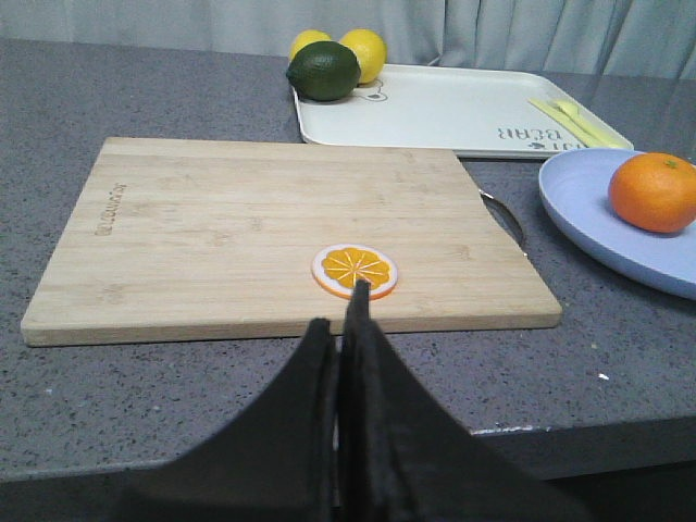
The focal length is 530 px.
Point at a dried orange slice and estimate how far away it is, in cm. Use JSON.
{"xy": [344, 263], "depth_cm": 36.2}
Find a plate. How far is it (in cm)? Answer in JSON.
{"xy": [576, 176], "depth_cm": 53.3}
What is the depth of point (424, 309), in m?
0.339
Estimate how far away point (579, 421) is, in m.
0.300
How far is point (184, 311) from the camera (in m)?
0.314
